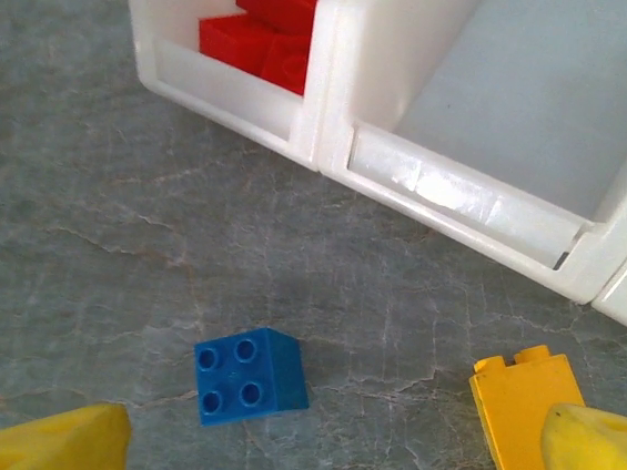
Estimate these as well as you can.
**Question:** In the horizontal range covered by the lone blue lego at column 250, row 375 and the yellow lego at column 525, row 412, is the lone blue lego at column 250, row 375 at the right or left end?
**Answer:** left

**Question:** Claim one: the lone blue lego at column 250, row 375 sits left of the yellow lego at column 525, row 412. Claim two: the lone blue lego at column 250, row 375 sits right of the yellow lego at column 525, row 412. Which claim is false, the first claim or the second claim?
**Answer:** the second claim

